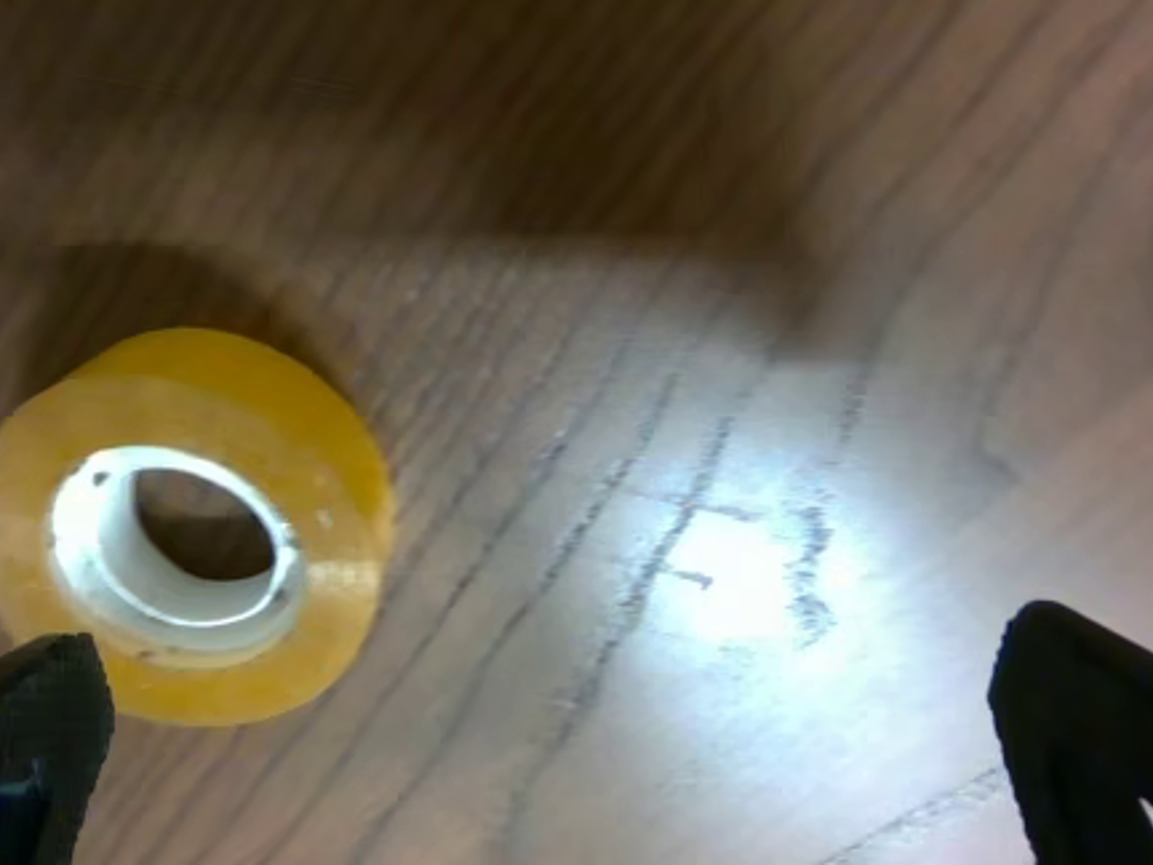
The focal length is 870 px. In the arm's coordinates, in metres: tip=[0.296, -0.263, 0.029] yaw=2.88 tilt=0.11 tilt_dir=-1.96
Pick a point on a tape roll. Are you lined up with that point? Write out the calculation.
Tape roll: pixel (190, 401)
Where the gripper would land: (514, 524)
Gap right in the picture ≈ -0.041 m
Gap up in the picture ≈ 0.025 m
Picture right, in the arm's axes = (cos(yaw), sin(yaw)) = (cos(2.88), sin(2.88)) = (-0.966, 0.259)
Picture up, in the arm's axes = (-sin(yaw), cos(yaw)) = (-0.259, -0.966)
Move = gap right × picture right + gap up × picture up = -0.041 × (-0.966, 0.259) + 0.025 × (-0.259, -0.966) = (0.033, -0.035) m
New position = tip + move = (0.296, -0.263) + (0.033, -0.035) = (0.329, -0.298) m
Length of the move = √(0.033² + (-0.035)²) = 0.048 m
Lined up (within 0.02 m)? 0.048 ≥ 0.02, so no
